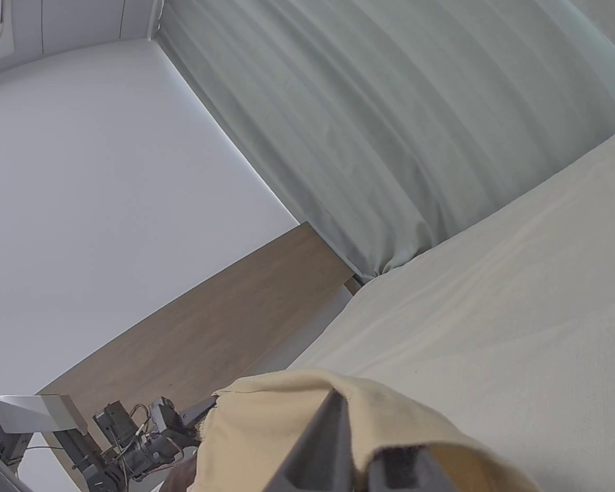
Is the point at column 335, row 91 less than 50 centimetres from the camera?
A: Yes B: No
B
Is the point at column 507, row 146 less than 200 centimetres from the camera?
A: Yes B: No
A
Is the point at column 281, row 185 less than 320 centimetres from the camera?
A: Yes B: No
A
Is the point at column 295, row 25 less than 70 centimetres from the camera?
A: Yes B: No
B
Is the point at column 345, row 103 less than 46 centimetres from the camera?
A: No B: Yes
A
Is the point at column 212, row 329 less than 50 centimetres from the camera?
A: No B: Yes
A
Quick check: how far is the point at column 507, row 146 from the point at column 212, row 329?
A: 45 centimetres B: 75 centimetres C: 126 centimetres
C
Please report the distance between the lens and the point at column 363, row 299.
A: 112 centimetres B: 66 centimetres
A
